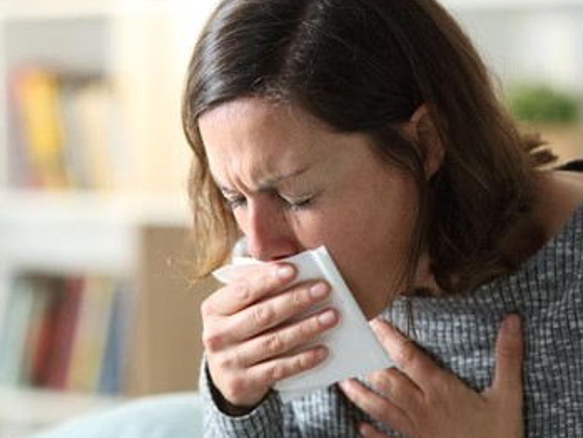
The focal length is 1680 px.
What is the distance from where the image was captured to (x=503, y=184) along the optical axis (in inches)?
58.8

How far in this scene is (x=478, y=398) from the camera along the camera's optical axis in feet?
5.09

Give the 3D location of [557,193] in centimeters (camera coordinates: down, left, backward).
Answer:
(-2, -24, -154)

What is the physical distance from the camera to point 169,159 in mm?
3530

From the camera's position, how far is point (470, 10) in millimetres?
3345

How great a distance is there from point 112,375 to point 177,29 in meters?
0.78

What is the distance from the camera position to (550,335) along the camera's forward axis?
1.52 m

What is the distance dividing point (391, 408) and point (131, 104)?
2.06m

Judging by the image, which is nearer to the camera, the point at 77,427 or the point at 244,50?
the point at 244,50

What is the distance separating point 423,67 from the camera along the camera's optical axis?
1411 mm

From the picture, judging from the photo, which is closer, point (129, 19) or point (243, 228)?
point (243, 228)

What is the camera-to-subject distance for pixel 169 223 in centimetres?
351

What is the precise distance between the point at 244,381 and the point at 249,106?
29cm

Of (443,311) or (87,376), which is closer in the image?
(443,311)

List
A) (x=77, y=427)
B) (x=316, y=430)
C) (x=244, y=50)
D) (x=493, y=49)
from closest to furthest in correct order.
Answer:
(x=244, y=50) → (x=316, y=430) → (x=77, y=427) → (x=493, y=49)

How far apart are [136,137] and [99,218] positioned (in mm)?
213

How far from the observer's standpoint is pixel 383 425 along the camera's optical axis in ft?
5.37

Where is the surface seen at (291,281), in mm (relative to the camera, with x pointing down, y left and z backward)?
(54, 0, -1448)

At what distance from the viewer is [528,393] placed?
5.08ft

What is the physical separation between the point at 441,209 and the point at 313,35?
205mm

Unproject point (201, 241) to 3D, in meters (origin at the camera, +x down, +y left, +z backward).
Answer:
(0.02, 0.09, -1.63)

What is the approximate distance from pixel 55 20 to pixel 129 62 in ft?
1.06

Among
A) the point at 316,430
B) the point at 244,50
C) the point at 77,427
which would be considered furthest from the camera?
the point at 77,427
